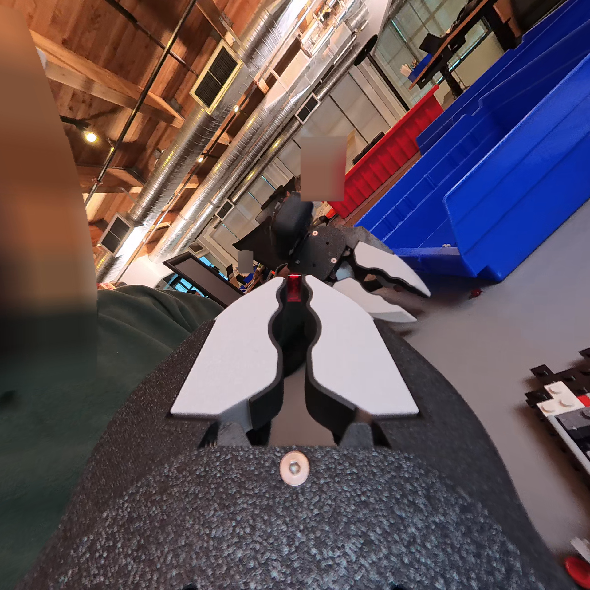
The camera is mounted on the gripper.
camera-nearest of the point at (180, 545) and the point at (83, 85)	point at (180, 545)
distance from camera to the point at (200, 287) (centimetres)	81.8
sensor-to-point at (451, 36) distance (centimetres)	219.9
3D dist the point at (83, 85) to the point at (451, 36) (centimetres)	330.0
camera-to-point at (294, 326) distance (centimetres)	42.3
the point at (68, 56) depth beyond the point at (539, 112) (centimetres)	199.1
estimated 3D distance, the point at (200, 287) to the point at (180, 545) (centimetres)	83.4
